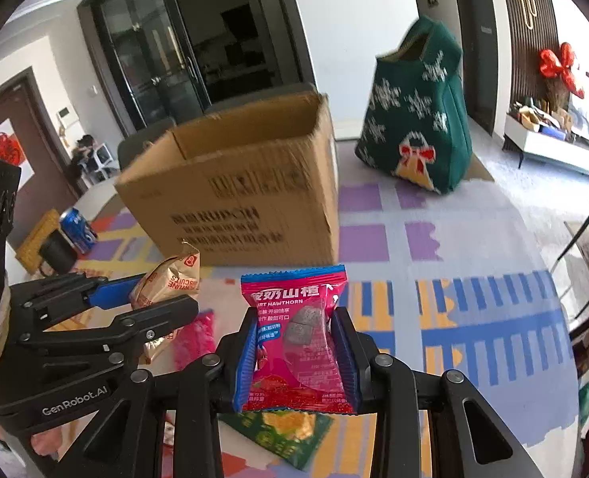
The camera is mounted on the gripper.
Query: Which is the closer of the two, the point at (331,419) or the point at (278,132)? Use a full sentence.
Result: Comparing the point at (331,419) and the point at (278,132), the smaller distance from the camera belongs to the point at (331,419).
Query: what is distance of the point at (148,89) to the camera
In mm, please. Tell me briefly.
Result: The point at (148,89) sits 1366 mm from the camera.
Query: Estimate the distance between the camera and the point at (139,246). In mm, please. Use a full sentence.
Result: Seen from the camera, the point at (139,246) lies at a depth of 391 mm.
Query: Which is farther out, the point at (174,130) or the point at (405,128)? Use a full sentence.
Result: Of the point at (174,130) and the point at (405,128), the one farther from the camera is the point at (174,130).
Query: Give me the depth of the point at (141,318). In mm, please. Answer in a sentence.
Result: The camera's distance to the point at (141,318) comes out to 101 mm.
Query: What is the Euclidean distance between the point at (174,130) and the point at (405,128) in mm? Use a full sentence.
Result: The 3D distance between the point at (174,130) and the point at (405,128) comes to 329 mm.
